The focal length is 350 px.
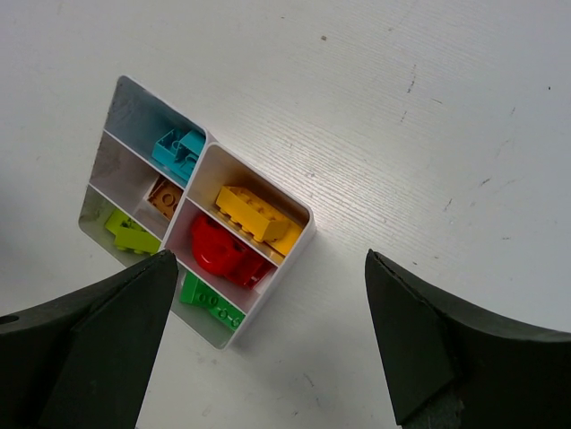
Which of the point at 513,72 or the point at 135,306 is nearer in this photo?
the point at 135,306

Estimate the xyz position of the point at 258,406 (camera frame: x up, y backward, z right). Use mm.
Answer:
(-201, -363, -28)

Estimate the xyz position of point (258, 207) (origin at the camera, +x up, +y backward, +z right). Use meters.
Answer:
(0.006, -0.313, -0.024)

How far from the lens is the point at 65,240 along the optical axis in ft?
1.36

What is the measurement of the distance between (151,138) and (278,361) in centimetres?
26.4

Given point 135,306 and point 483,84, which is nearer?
point 135,306

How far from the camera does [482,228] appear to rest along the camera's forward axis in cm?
35.2

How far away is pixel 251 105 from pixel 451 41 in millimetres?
227

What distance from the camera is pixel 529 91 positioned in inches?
14.17

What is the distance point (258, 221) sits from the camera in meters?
0.30

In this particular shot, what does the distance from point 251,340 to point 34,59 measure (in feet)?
1.47

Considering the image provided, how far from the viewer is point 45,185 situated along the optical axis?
428mm

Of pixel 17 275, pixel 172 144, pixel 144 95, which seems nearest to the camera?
pixel 144 95

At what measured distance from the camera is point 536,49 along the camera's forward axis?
1.192 ft

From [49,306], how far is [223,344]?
247 millimetres

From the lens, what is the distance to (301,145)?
388 millimetres

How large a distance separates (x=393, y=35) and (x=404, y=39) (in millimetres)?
13

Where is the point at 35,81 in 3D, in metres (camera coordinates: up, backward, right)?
(0.171, -0.447, -0.321)

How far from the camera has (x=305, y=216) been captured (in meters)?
0.34

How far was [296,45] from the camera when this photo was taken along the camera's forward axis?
0.40 meters

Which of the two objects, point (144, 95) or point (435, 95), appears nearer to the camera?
point (144, 95)

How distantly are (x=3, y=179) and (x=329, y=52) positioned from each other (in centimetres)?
43.0

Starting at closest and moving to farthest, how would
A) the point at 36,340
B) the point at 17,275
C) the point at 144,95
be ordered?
the point at 36,340 → the point at 144,95 → the point at 17,275
